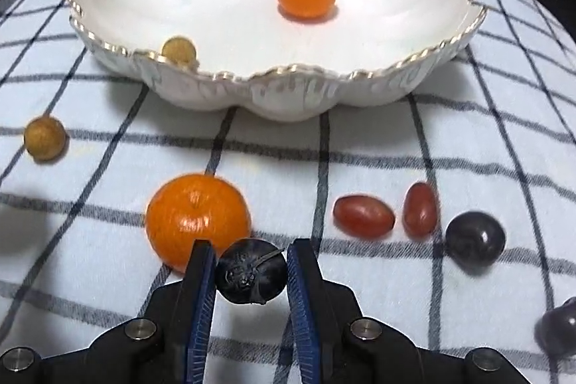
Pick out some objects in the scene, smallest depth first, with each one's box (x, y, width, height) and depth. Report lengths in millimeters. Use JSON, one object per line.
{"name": "small brown longan", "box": [23, 115, 45, 47], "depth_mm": 215}
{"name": "small brown longan", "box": [161, 36, 36, 32], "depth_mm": 252}

